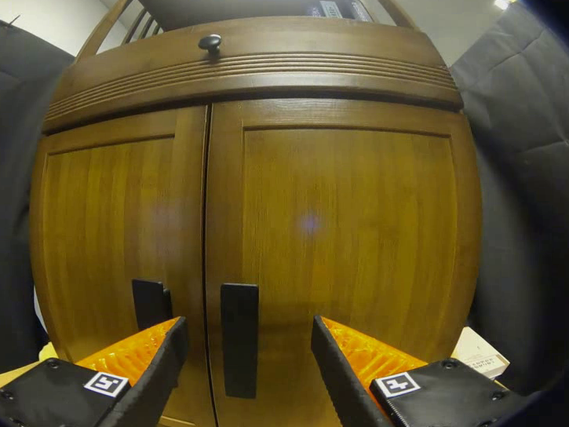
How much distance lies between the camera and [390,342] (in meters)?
0.20

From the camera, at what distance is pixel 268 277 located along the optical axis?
0.21 m

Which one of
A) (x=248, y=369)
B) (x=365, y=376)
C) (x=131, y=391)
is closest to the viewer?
(x=131, y=391)

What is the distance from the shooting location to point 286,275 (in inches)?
8.12

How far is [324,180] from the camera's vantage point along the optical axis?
208mm

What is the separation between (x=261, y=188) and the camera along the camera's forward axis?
21.0 centimetres

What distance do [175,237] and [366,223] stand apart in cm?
16.7

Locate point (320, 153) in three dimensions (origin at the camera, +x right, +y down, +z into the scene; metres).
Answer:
(0.032, -0.058, 0.209)

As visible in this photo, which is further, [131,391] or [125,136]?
[125,136]

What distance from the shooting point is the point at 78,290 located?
0.690ft

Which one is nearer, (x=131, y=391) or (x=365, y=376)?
(x=131, y=391)

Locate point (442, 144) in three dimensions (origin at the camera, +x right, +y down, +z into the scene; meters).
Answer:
(0.157, -0.075, 0.204)

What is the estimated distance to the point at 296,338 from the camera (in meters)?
0.20

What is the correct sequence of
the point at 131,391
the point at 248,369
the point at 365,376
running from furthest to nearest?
the point at 248,369 → the point at 365,376 → the point at 131,391

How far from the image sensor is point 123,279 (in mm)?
209

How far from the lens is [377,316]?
0.661 ft

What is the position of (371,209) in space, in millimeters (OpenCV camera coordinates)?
(74, -3, 205)

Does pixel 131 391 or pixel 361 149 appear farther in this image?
pixel 361 149

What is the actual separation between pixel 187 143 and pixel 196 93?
0.06 metres

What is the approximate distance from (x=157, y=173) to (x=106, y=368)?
0.19 m

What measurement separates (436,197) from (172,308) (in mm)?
271

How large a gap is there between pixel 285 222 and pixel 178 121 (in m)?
0.15

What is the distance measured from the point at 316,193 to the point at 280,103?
0.329ft
